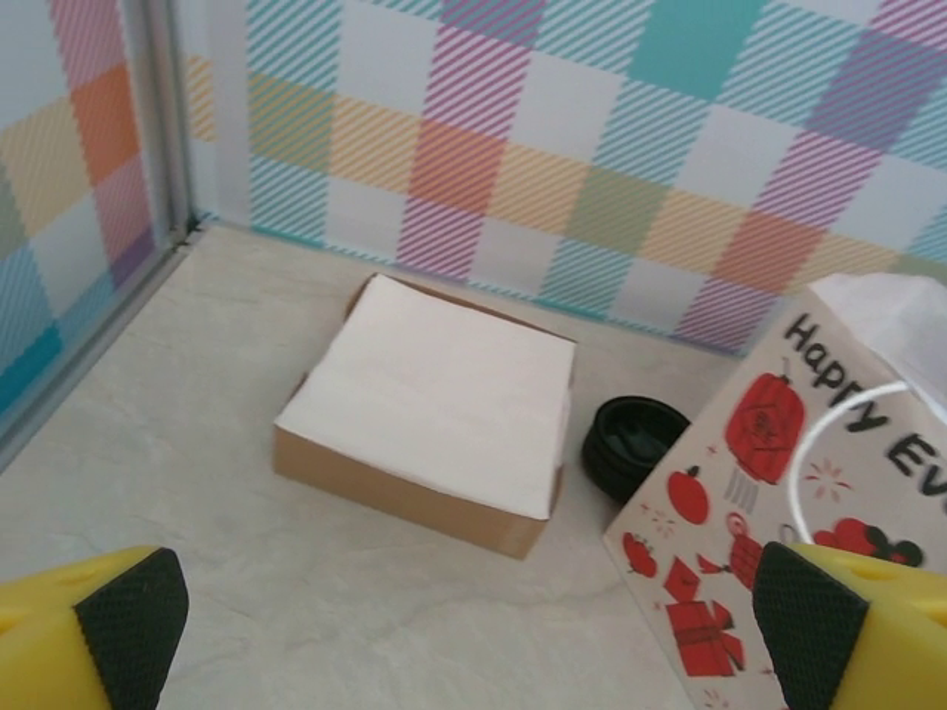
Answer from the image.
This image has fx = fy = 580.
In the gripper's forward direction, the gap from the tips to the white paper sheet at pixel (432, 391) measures 33.4cm.
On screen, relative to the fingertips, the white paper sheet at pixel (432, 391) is higher.
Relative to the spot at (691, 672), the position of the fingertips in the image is higher.
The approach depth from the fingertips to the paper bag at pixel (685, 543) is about 21.0cm.
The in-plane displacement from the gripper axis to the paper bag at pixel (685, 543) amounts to 14.0cm to the right and 19.6cm down.
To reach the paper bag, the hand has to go right.
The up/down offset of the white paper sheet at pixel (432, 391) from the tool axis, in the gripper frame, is 15.4cm down.
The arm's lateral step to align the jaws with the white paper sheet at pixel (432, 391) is 2.6cm to the left.
